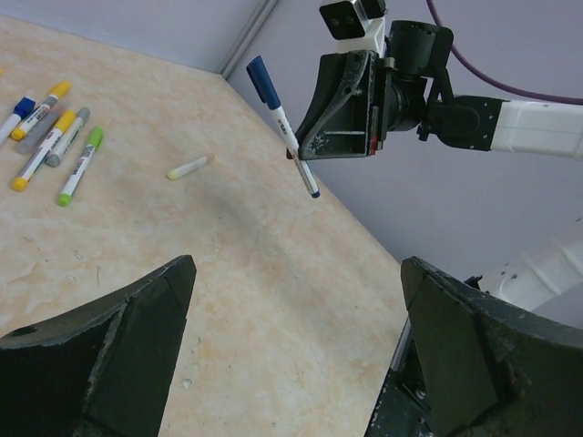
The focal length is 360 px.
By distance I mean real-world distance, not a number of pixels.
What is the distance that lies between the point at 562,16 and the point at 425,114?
0.452 metres

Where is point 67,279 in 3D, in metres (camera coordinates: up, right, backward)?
(-0.049, -0.188, -0.290)

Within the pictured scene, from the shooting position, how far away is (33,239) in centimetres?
29.3

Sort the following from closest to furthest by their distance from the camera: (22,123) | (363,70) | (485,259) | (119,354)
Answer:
(119,354) → (363,70) → (22,123) → (485,259)

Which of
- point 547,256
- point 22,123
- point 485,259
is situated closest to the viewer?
point 22,123

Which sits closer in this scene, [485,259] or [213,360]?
[213,360]

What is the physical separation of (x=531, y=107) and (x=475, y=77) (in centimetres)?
37.9

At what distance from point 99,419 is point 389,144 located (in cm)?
80.2

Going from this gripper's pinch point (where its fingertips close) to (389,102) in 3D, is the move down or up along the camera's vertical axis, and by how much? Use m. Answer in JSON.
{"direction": "up", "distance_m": 0.137}

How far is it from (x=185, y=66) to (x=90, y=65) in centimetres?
28.7

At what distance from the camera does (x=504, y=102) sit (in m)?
0.381

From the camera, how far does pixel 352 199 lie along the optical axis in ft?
2.854

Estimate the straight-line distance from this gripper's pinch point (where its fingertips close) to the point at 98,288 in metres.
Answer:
0.231

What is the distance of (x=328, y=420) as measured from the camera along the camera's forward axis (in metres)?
0.364

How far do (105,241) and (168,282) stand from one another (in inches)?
10.20

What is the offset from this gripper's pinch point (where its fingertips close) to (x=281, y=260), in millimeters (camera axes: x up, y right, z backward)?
(-40, -21, -360)

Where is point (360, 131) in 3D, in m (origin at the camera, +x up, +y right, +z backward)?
(0.086, 0.063, -0.348)

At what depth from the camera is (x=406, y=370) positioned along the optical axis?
0.499 m

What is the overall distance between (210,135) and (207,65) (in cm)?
34.9

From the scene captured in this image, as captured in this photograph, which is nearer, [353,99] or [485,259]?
[353,99]

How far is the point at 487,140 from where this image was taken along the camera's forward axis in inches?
15.40

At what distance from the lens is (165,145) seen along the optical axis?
0.520m

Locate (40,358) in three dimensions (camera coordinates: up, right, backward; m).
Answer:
(-0.024, -0.045, -0.061)

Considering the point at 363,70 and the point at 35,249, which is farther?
the point at 363,70

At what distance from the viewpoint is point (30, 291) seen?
264 mm

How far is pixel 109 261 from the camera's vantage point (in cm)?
32.6

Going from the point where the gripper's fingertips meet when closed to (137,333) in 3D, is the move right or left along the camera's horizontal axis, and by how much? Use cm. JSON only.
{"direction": "left", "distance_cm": 4.5}
